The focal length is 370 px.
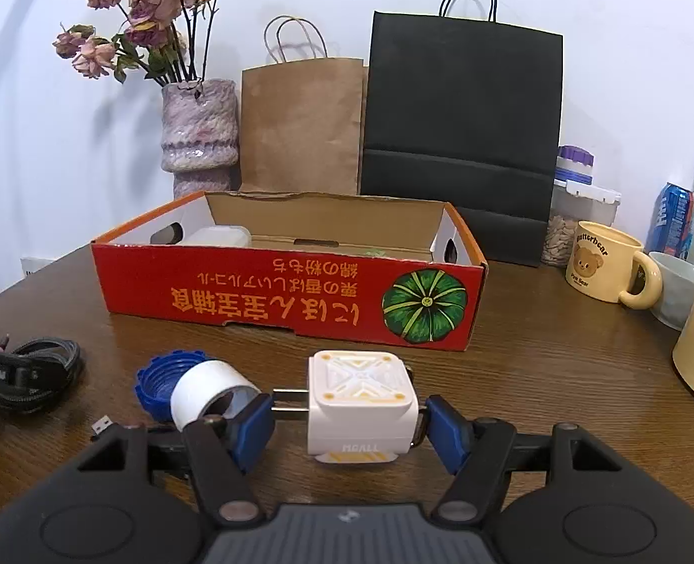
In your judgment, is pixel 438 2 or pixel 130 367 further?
pixel 438 2

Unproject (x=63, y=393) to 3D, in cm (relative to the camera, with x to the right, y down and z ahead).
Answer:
(-19.9, 7.2, 19.6)

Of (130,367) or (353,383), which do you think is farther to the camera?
(130,367)

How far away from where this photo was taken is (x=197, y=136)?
0.499m

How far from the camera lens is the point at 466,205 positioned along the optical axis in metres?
0.454

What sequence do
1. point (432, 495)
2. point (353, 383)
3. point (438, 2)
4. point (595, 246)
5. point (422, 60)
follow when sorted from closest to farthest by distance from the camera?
point (353, 383) → point (432, 495) → point (595, 246) → point (422, 60) → point (438, 2)

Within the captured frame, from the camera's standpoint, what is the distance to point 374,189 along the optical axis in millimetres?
477

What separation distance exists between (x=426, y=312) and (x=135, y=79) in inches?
29.83

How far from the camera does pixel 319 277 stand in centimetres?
25.4

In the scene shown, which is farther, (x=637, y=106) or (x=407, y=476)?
(x=637, y=106)

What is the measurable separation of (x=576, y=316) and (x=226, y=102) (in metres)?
0.556

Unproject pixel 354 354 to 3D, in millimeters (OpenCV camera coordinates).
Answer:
(3, 29, 146)

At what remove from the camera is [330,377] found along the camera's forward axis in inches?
5.18

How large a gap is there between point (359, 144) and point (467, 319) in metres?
0.347

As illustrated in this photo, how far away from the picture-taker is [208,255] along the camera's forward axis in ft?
0.842

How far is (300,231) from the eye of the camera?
48.0cm

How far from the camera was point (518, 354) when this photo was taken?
26.7 centimetres

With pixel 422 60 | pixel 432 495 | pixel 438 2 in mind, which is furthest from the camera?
pixel 438 2

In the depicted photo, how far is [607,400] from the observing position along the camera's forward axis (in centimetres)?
21.2

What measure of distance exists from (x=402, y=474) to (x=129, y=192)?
2.635ft

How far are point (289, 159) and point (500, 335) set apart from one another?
1.289ft

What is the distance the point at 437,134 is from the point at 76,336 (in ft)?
1.483

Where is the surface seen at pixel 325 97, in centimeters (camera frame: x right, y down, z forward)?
(-3.1, -26.9, 49.3)
